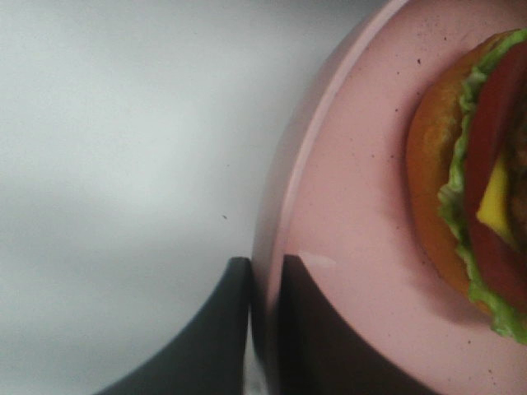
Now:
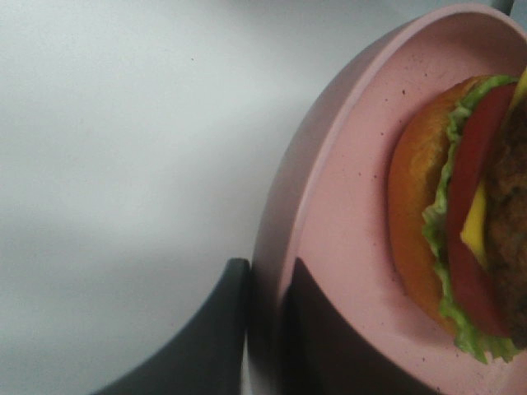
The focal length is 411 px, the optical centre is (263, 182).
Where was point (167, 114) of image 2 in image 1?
out of view
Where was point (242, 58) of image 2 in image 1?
[51, 72]
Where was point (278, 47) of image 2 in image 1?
[113, 62]
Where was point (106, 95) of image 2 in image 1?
out of view
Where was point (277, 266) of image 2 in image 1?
moved
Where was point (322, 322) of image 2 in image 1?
on the gripper
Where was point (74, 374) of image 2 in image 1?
out of view
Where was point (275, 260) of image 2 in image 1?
moved
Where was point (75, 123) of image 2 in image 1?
out of view
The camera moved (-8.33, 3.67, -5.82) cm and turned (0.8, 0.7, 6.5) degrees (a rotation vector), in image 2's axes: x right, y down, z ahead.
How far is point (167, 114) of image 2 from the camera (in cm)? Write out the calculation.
Same point in image 1: out of view, so can't triangulate
Estimated depth ~ 21.4 cm
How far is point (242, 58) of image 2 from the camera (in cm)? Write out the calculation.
Same point in image 1: (51, 72)
Lens distortion: small
With the camera's turn undone = (51, 72) rotated by (-0.8, -0.7, -6.5) degrees = (34, 102)
Parallax in x = 34 - 242 = -208 px
Pixels from centre = 34 - 263 = -229 px
Depth = (focal length * move right - pixels from centre * move ahead) / parallax = (411 * (-8.33) - (-229) * (-5.82)) / (-208) = (-3423.63 - 1332.78) / (-208) = -4756.41 / (-208) = 22.9 cm
